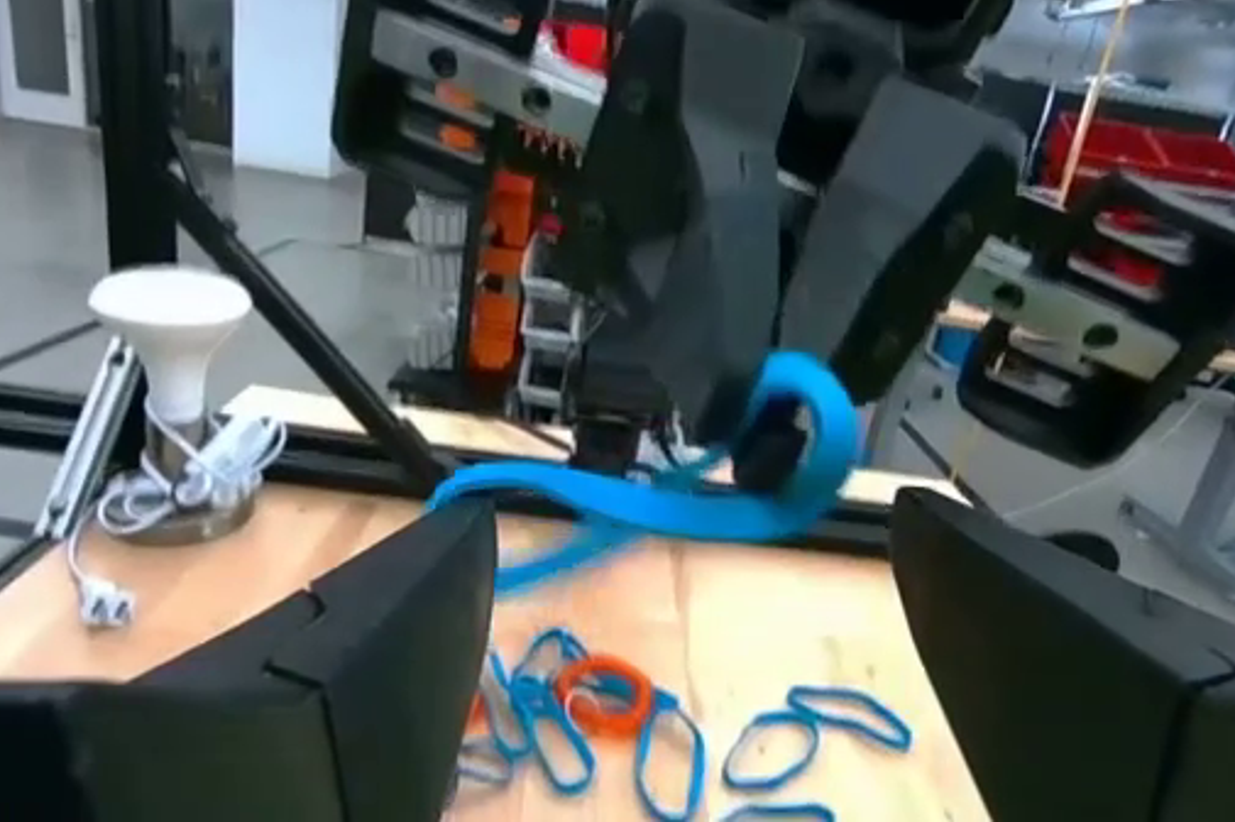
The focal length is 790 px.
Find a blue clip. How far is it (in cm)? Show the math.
Location: (803, 696)
Opposite edges: (790, 689), (909, 732)
Apparent span = √((909 − 790)² + (732 − 689)²) = 127 px
Real span ≈ 7.4 cm
Distance = focal length × real span / apparent span = 790 × 7.4 / 127 = 46.0 cm
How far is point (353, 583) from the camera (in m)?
0.075
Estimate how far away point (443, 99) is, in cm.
17.1
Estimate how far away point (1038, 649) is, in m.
0.073
